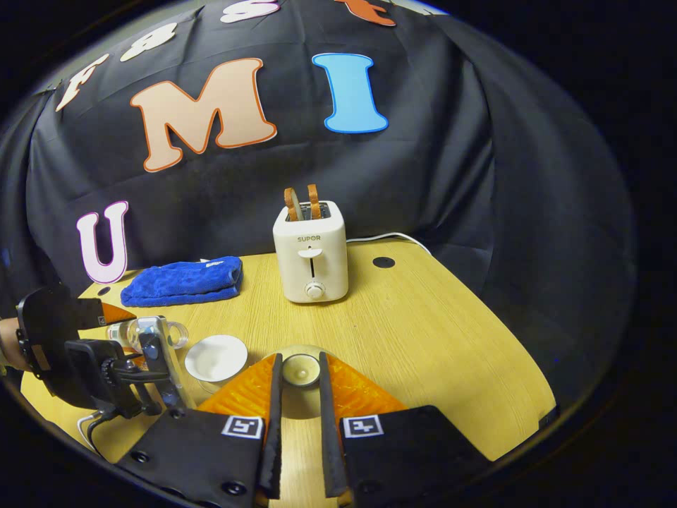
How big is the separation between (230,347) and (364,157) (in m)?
0.56

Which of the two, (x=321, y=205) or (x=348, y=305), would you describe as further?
(x=321, y=205)

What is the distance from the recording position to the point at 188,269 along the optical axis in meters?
0.53

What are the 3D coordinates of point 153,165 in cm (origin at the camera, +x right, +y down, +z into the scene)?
(-50.6, -29.6, 43.4)

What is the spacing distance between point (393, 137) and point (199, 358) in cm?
66.2

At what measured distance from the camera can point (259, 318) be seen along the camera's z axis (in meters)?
0.39

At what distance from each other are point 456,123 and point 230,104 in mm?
619

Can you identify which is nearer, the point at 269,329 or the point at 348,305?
the point at 269,329

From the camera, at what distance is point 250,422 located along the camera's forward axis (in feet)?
0.19

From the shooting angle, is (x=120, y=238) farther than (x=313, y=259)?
Yes

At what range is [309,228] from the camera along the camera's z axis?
14.22 inches

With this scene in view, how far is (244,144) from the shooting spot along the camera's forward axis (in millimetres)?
490

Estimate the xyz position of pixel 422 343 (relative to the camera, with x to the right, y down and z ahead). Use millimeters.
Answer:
(135, 152, 309)

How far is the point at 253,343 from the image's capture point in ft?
1.07

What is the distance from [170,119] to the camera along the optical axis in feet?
1.24

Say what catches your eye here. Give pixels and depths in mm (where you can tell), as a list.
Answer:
- folded blue cloth (185, 281): 465 mm
- wooden table (428, 339): 315 mm
- teacup lid (301, 371): 123 mm
- cream toaster (310, 257): 359 mm
- bottle (129, 334)

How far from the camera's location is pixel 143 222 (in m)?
0.52

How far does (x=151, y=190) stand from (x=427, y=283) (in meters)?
0.80
